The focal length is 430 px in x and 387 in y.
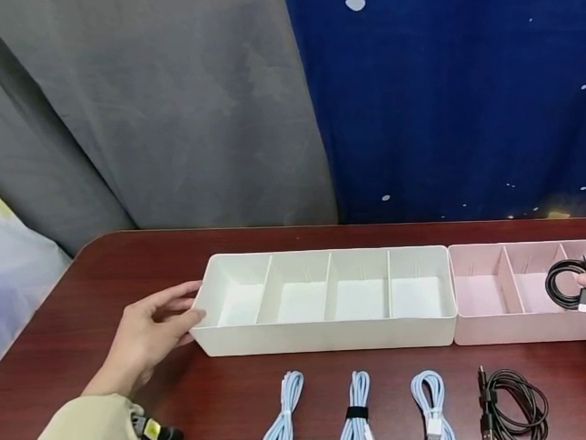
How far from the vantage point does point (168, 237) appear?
72.9 cm

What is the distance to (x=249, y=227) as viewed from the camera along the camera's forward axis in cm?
70.8

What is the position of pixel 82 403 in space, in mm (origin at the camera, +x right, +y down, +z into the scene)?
(-160, 161, 384)

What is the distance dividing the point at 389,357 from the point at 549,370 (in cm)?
17.8

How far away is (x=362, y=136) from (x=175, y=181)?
0.906 ft

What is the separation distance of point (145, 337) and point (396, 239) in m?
0.341

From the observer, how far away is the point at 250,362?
503 mm

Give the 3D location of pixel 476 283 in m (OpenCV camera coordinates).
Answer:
(0.234, 0.092, 0.520)

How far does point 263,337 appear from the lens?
48.6 centimetres

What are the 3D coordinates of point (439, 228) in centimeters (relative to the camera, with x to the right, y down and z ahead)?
(21.9, 1.2, 62.6)

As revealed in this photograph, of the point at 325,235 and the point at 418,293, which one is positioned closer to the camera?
the point at 418,293

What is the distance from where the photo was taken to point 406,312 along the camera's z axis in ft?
1.668

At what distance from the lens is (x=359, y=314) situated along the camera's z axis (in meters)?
0.523

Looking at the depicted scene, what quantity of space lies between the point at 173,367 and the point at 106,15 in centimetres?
41.3

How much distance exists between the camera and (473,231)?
0.606m

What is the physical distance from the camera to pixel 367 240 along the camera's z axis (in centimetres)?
62.4

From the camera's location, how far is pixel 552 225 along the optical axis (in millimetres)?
577

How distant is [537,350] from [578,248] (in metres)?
0.147

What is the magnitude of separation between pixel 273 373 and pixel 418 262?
232mm
